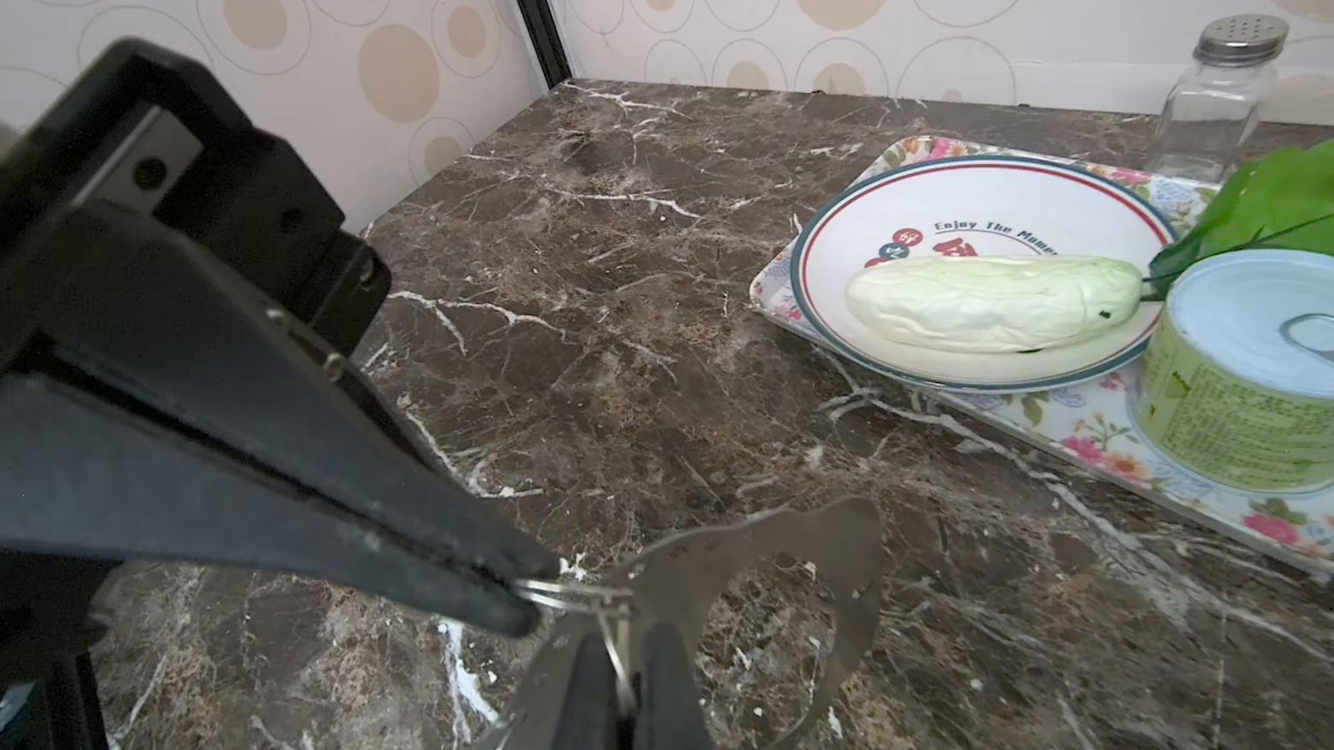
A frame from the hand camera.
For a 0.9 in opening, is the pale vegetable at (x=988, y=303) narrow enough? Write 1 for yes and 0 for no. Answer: 0
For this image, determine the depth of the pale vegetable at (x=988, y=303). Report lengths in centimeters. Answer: 28.6
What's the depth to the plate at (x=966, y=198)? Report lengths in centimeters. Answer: 39.1
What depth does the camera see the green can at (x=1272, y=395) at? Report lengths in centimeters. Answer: 21.0
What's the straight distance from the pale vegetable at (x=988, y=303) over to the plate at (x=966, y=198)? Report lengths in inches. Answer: 5.4
